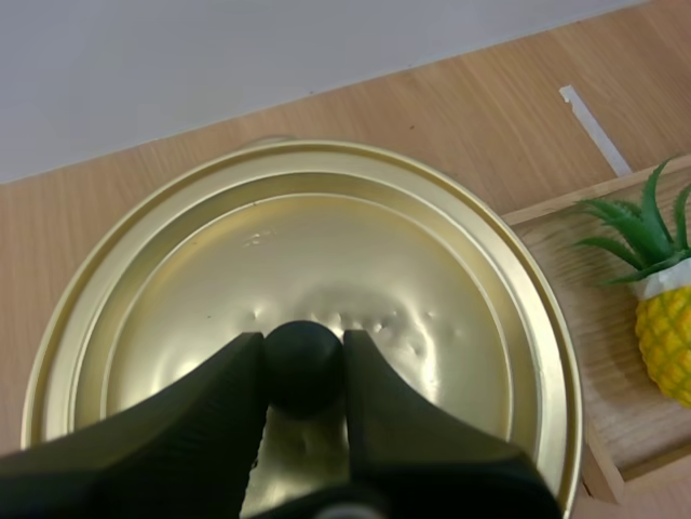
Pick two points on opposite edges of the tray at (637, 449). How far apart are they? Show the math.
Actual size ≈ 16.4 cm
Opposite edges: (578, 192), (666, 483)
Size in the image = √((666 − 578)² + (483 − 192)²) = 304 px
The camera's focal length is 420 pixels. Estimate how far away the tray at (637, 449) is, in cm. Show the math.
Distance from the camera = focal length × actual size ÷ size in the image = 420 × 16.4 ÷ 304 = 22.7 cm
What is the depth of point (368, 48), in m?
0.304
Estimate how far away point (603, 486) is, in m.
0.210
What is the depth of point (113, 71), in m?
0.258
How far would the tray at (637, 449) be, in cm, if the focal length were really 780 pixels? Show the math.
Distance from the camera = focal length × actual size ÷ size in the image = 780 × 16.4 ÷ 304 = 42.1 cm
